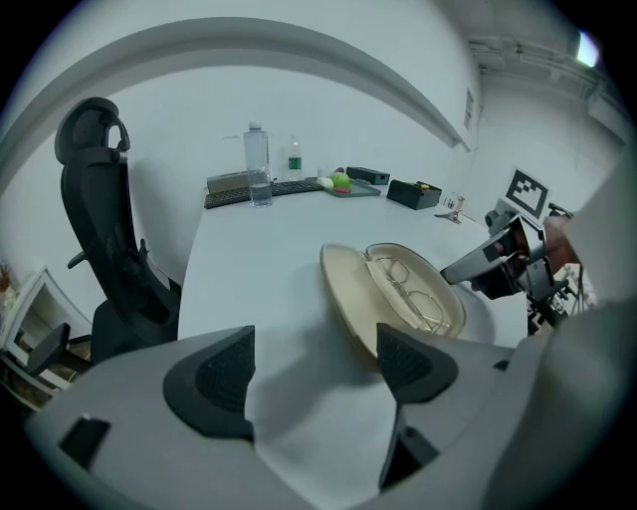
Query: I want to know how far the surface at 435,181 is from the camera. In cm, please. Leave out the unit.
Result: 159.4
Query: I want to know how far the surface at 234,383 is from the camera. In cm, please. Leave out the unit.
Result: 5.5
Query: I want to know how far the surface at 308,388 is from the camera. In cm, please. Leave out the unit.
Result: 10.3
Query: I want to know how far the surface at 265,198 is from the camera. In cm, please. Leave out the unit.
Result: 40.9
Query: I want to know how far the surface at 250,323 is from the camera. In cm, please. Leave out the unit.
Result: 14.9
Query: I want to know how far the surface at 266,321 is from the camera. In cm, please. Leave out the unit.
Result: 15.4
